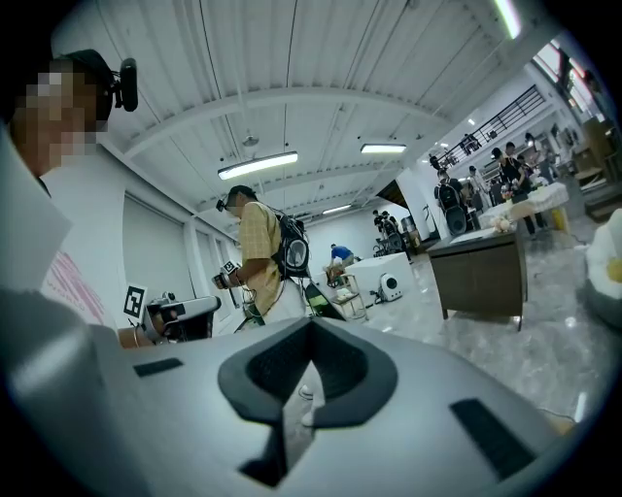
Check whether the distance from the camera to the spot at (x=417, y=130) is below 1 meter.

no

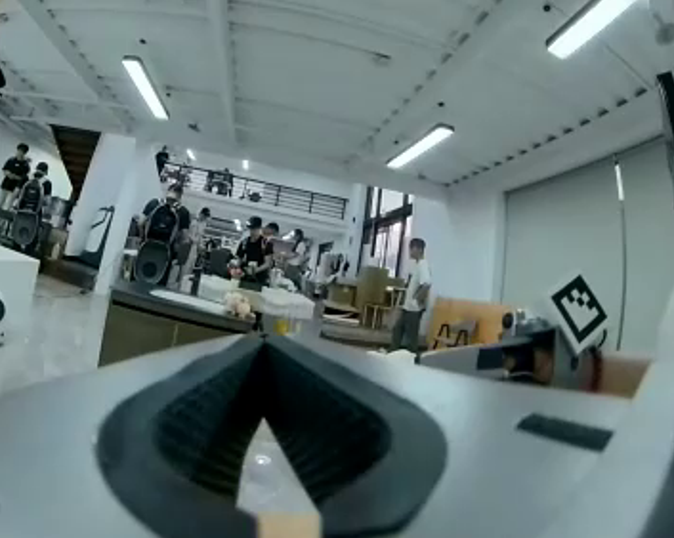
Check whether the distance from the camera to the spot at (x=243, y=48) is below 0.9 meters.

no

